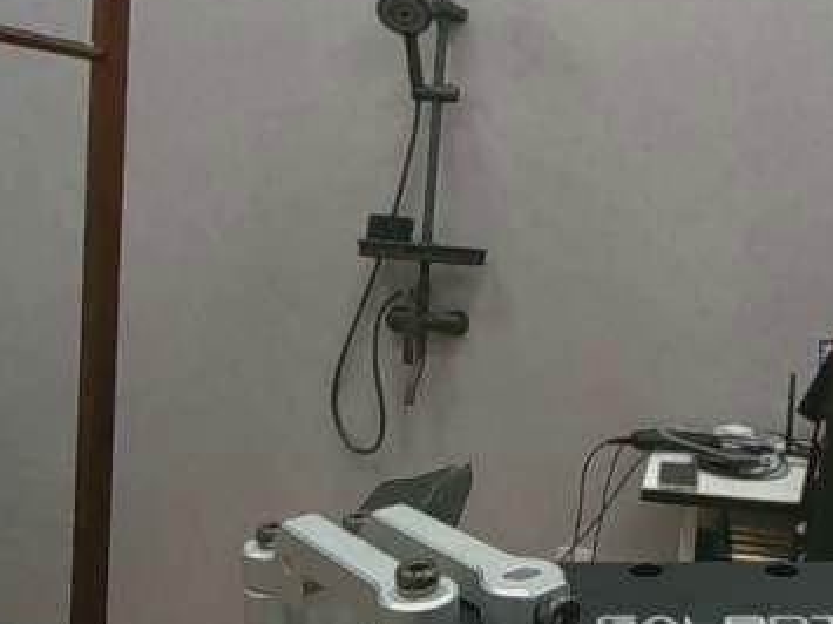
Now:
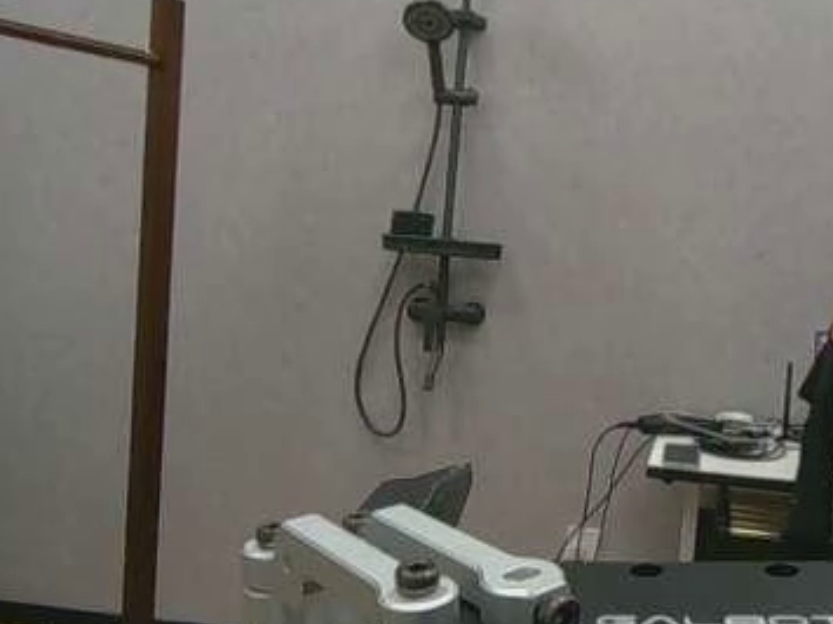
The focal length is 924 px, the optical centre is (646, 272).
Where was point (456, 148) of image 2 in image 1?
[436, 148]
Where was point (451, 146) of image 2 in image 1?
[431, 145]
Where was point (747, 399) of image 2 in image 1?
[747, 413]
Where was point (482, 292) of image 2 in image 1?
[465, 299]
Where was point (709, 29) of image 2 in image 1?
[704, 19]
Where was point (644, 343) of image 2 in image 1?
[637, 353]
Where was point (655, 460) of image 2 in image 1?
[650, 482]
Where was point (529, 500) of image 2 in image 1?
[516, 520]
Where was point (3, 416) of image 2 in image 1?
out of view
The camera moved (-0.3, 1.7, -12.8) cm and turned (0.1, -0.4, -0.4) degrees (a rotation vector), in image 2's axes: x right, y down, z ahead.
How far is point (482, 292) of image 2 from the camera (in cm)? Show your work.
Same point in image 1: (465, 299)
Lens distortion: small
With the camera's turn undone = (465, 299) rotated by (-0.1, 0.4, 0.4) degrees = (471, 299)
Disparity in x = 471 - 482 = -11 px
Pixels from centre = 471 - 646 = -175 px
Depth = (focal length · move right - pixels from centre · move ahead) / disparity = (924 · (-0.3) - (-175) · (-12.8)) / (-11) = (-277.2 - 2240) / (-11) = -2517.2 / (-11) = 228.8 cm
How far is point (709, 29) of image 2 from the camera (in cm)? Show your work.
Same point in image 1: (704, 19)
Lens distortion: small
With the camera's turn undone = (704, 19) rotated by (-0.1, 0.4, 0.4) degrees = (712, 21)
Disparity in y = 21 - 29 = -8 px, too small to triangulate
Estimated depth ≈ 223.2 cm
